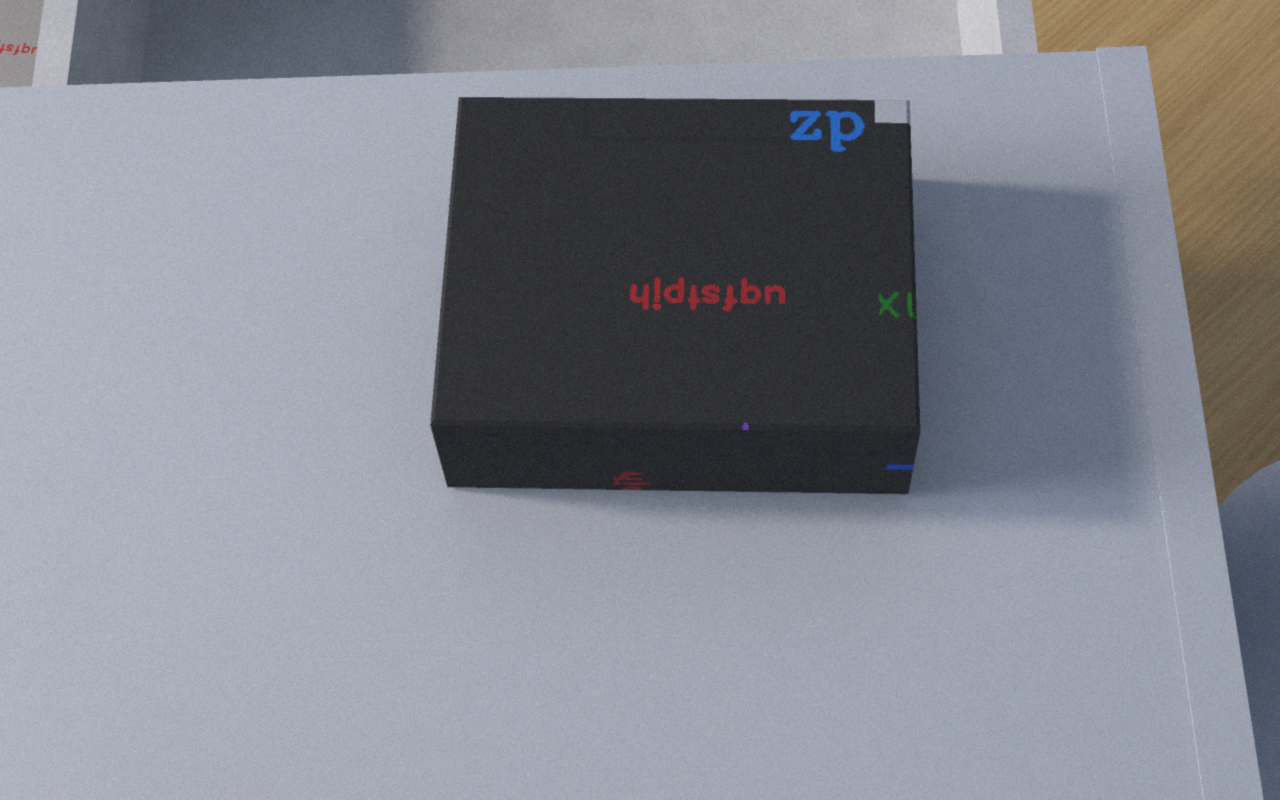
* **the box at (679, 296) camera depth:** 386 mm.
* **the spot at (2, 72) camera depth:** 637 mm.
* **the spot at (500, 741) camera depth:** 378 mm.
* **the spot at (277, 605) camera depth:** 392 mm.
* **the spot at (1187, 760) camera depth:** 372 mm.
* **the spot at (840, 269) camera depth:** 388 mm.
